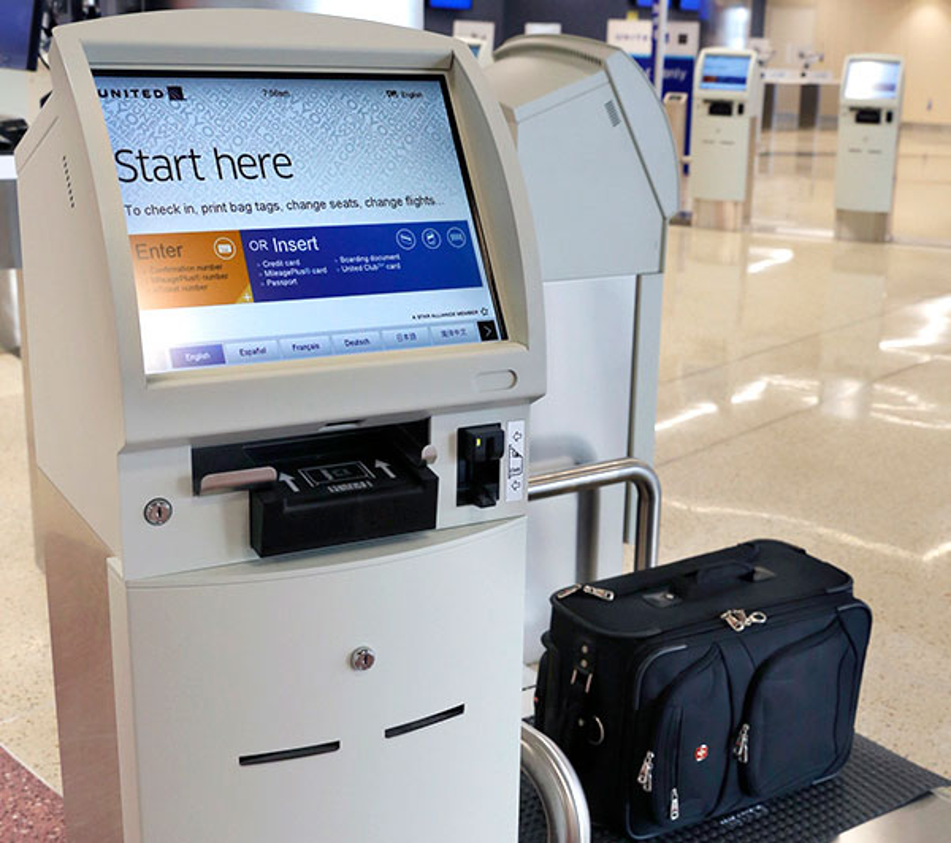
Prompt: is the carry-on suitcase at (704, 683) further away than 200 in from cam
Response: no

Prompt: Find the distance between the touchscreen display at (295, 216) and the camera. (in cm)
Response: 200.0 cm

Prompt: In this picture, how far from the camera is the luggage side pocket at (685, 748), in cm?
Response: 253.7 cm

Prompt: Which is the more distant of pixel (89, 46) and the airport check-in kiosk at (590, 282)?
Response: the airport check-in kiosk at (590, 282)

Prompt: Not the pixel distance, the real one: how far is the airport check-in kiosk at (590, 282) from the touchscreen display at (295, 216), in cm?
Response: 109.5 cm

